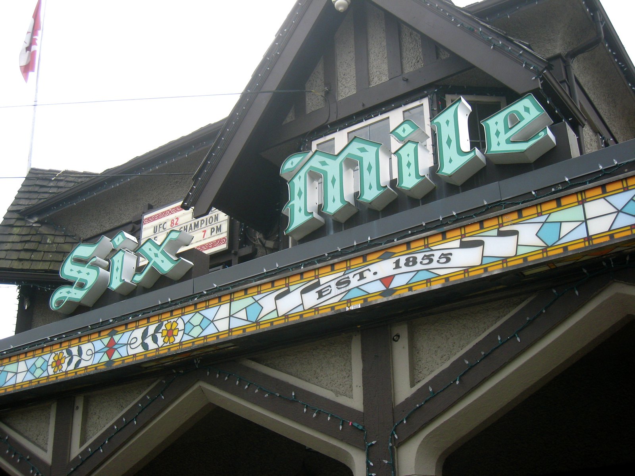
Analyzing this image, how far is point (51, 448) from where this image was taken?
8492 millimetres

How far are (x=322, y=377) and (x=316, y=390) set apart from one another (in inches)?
5.5

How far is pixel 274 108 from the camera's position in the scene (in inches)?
355

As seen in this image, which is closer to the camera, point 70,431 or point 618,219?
point 618,219

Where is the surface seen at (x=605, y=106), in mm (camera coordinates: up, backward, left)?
(1726, -9492, -3793)

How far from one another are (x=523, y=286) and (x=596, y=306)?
587 mm

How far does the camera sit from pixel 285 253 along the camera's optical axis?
721 centimetres

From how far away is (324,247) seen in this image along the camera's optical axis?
6.93m

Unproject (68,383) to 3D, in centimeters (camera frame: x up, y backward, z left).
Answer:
(-167, -827, 286)

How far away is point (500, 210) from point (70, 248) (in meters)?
8.55

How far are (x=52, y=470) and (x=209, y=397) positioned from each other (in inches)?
91.8

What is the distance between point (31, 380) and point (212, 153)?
344cm

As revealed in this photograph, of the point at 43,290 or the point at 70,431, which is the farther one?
the point at 43,290

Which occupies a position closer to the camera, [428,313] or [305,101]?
[428,313]

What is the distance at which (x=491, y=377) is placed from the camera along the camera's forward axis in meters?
5.73

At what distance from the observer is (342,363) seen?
6691 mm

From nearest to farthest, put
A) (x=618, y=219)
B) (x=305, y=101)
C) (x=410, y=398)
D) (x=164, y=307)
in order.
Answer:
1. (x=618, y=219)
2. (x=410, y=398)
3. (x=164, y=307)
4. (x=305, y=101)

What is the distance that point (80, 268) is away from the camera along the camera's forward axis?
926 cm

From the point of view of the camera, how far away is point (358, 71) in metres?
8.88

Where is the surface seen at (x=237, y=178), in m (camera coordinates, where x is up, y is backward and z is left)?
(0.74, -8.95, 1.00)

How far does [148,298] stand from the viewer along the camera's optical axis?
819cm

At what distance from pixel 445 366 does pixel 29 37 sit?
43.3 ft

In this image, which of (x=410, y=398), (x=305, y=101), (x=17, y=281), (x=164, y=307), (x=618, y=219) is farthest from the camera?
(x=17, y=281)
